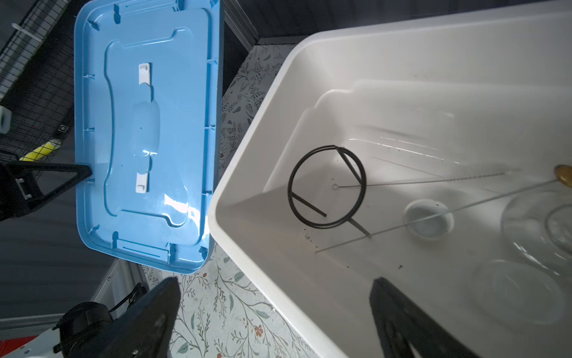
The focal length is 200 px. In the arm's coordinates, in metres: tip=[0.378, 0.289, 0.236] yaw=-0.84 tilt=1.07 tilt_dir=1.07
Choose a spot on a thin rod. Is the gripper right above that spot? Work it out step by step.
Thin rod: at (382, 231)
Going straight down, the gripper lands at: (363, 290)
Offset right in the picture ≈ 0.040 m
Offset up in the picture ≈ 0.065 m
Picture right, in the arm's axes = (cos(yaw), sin(yaw)) = (cos(-0.84), sin(-0.84)) = (0.667, -0.745)
Picture up, in the arm's axes = (-sin(yaw), cos(yaw)) = (0.745, 0.667)
Move = offset right × picture right + offset up × picture up = 0.040 × (0.667, -0.745) + 0.065 × (0.745, 0.667) = (0.075, 0.014) m
Target = tip + move = (0.378, 0.289) + (0.075, 0.014) = (0.453, 0.303) m
Length of the move = √(0.075² + 0.014²) = 0.076 m
Lined up (within 0.02 m)? 0.076 ≥ 0.02, so no
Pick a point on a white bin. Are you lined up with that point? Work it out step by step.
White bin: at (455, 86)
Going straight down, the gripper lands at: (363, 290)
Offset right in the picture ≈ 0.133 m
Offset up in the picture ≈ 0.145 m
Picture right, in the arm's axes = (cos(yaw), sin(yaw)) = (cos(-0.84), sin(-0.84)) = (0.667, -0.745)
Picture up, in the arm's axes = (-sin(yaw), cos(yaw)) = (0.745, 0.667)
Move = offset right × picture right + offset up × picture up = 0.133 × (0.667, -0.745) + 0.145 × (0.745, 0.667) = (0.197, -0.002) m
Target = tip + move = (0.378, 0.289) + (0.197, -0.002) = (0.575, 0.287) m
Length of the move = √(0.197² + (-0.002)²) = 0.197 m
Lined up (within 0.02 m)? 0.197 ≥ 0.02, so no
